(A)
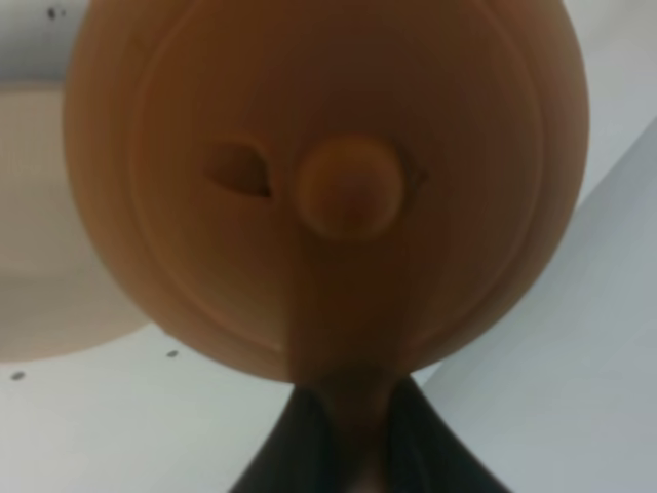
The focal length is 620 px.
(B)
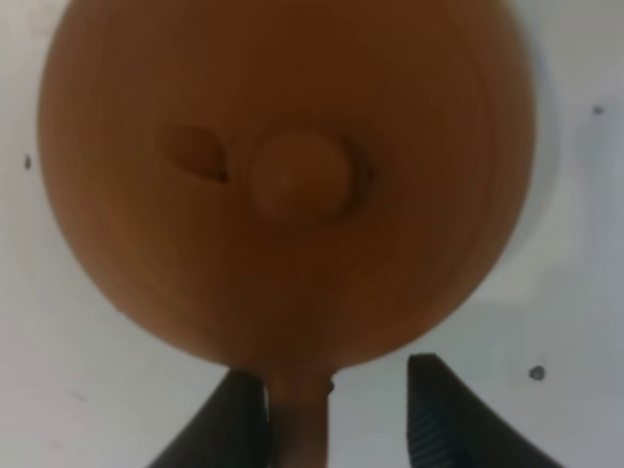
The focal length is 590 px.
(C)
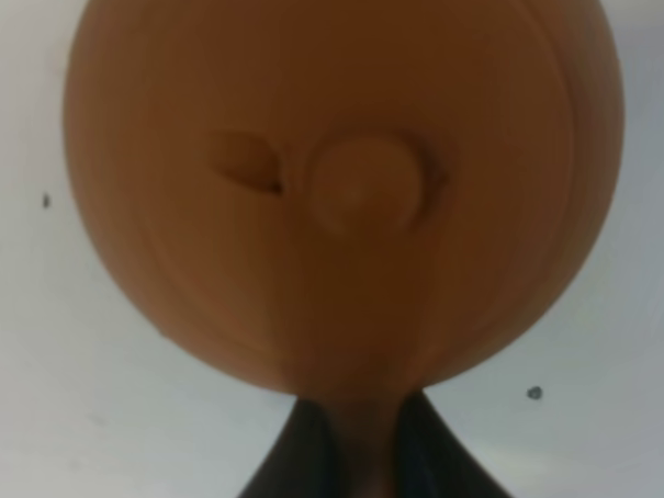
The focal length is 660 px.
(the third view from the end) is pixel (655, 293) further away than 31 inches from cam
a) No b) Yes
a
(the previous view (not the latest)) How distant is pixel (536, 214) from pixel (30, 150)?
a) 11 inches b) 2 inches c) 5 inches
c
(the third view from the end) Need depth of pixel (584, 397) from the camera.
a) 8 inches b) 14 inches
b
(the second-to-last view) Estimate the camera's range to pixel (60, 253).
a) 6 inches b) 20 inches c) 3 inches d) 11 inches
a
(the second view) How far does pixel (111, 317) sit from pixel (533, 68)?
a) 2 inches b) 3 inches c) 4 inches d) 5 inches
d
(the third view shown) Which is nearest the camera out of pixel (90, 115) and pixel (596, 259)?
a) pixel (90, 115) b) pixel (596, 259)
a
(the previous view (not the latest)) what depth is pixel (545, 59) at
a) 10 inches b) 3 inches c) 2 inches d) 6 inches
d
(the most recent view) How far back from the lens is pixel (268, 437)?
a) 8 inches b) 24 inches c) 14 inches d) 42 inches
a
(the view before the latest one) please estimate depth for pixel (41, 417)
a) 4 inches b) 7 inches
b
